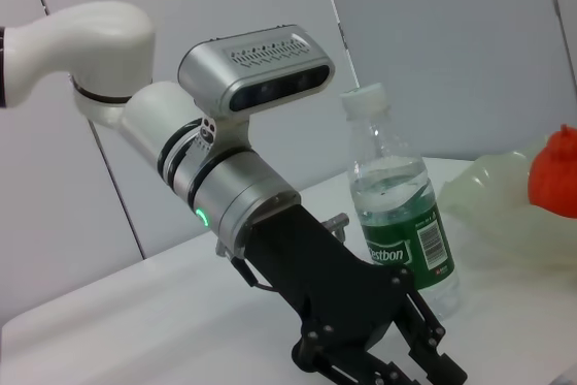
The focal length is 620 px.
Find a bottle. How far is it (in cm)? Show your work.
Location: (393, 193)
Edge pixels: (359, 216), (433, 193)
Span in pixels = sqrt((433 - 359)^2 + (216 - 193)^2) = 77 px
Physical span: about 5.7 cm
Distance = focal length * physical span / span in pixels = 620 * 5.7 / 77 = 45.9 cm
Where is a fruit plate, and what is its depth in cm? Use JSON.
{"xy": [486, 198], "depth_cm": 58.0}
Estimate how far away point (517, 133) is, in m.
0.779
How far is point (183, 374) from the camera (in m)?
0.508
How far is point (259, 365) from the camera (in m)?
0.480
